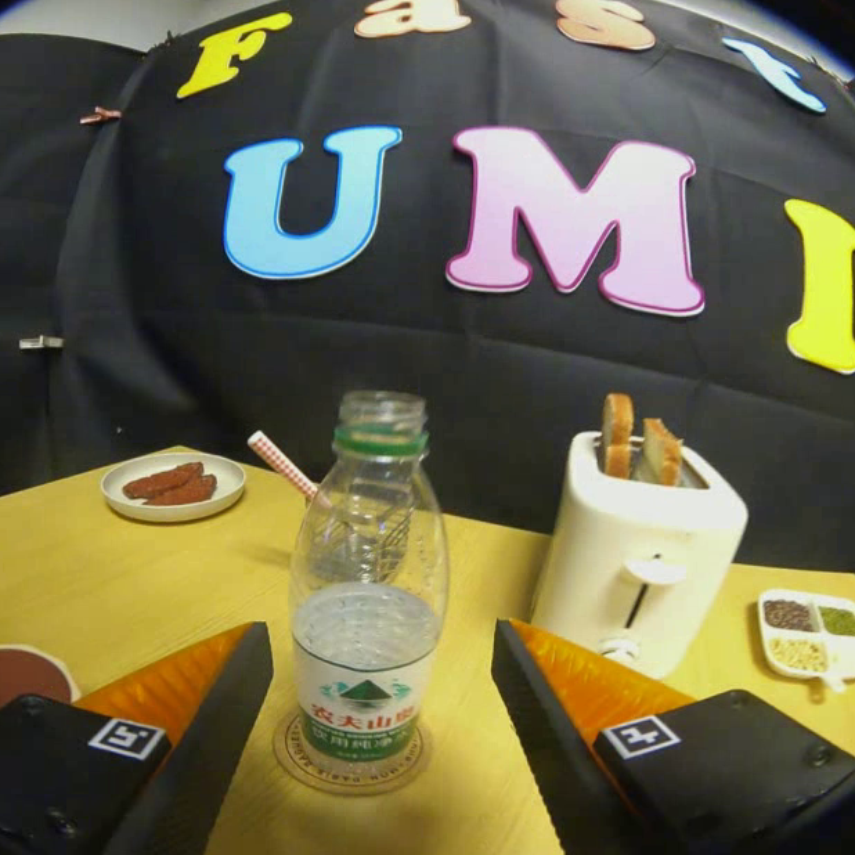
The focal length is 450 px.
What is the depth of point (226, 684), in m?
0.095
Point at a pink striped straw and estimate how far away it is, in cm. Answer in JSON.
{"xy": [269, 451], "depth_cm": 33.9}
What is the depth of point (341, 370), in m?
0.667
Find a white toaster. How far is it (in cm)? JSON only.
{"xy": [644, 544], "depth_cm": 22.5}
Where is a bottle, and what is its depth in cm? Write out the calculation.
Position in the image: (372, 558)
Edge pixels: (292, 583), (447, 583)
Size in pixels = 447 - 292 = 155 px
Real size ≈ 5.3 cm
Distance = focal length × real size / size in pixels = 450 × 5.3 / 155 = 15.4 cm
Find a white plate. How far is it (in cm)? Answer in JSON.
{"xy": [188, 509], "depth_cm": 50.3}
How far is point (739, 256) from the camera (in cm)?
39.9
